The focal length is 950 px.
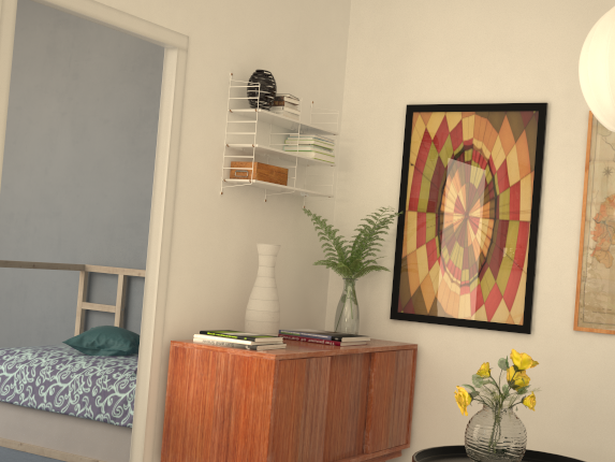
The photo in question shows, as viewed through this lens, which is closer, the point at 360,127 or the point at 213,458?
the point at 213,458

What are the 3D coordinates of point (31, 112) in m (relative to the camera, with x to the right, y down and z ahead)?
(-1.85, -0.80, 6.61)

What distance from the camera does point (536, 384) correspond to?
453cm

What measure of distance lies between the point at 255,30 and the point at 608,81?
188cm

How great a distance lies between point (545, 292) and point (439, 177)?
2.68ft

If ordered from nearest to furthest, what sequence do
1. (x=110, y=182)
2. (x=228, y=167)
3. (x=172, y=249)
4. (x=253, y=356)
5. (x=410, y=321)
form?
1. (x=253, y=356)
2. (x=172, y=249)
3. (x=228, y=167)
4. (x=410, y=321)
5. (x=110, y=182)

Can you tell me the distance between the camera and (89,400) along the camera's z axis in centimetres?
486

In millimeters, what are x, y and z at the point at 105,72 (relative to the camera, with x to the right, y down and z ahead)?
(-1288, -1016, 6262)

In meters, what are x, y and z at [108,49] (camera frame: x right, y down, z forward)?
(-1.27, -1.16, 6.26)

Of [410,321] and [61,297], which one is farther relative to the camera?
[61,297]

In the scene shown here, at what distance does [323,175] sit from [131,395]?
1.50 m

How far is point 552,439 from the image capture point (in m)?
4.47

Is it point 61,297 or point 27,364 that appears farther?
point 61,297

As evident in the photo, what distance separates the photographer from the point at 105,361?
5.06 m

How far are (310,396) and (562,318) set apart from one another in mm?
1315

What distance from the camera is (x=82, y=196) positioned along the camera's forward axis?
20.7ft

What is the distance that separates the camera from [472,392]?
371 centimetres

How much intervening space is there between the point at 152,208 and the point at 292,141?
3.10ft

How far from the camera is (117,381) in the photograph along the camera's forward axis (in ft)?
15.8

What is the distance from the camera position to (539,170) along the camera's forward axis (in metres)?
4.58

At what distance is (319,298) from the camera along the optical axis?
5.15 metres

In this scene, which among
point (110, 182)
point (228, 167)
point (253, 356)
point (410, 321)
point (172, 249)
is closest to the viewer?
point (253, 356)

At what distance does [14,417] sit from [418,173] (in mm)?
2490
